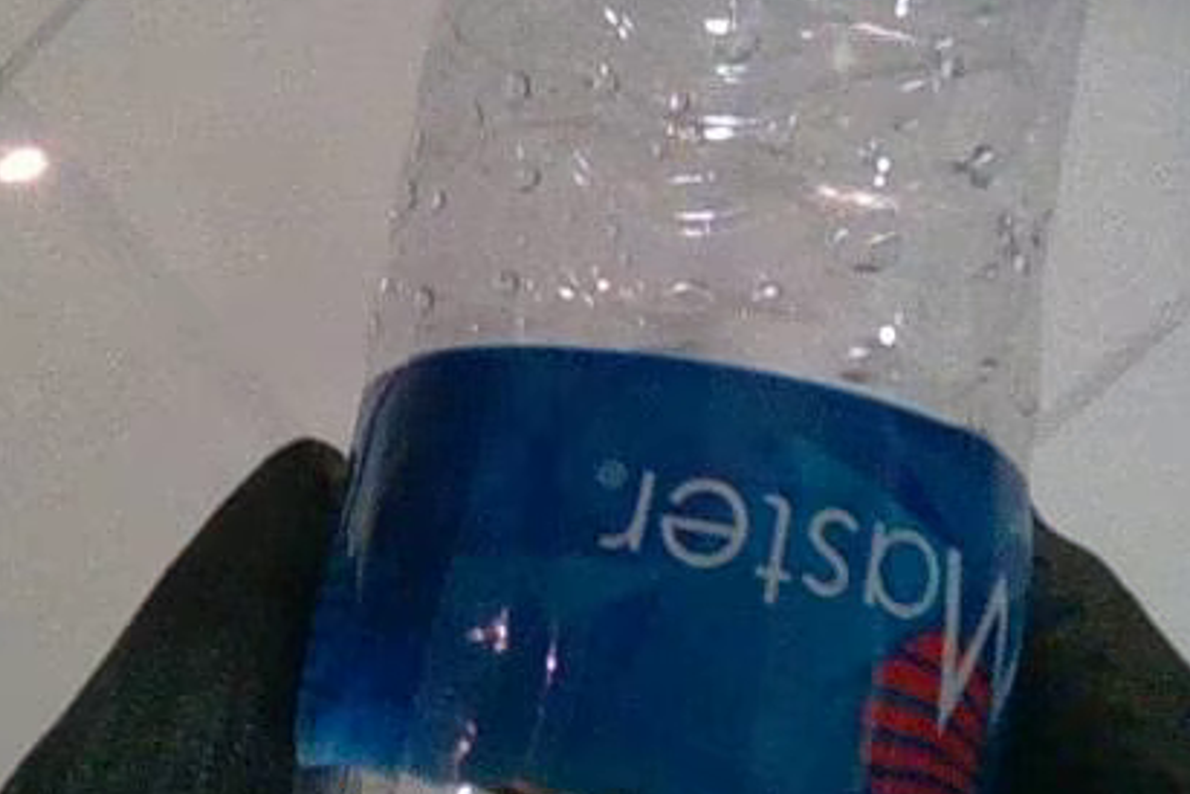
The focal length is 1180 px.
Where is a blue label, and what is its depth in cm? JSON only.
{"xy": [638, 578], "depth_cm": 6.8}
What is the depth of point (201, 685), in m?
0.07
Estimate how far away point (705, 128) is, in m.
0.09
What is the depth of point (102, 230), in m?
0.67
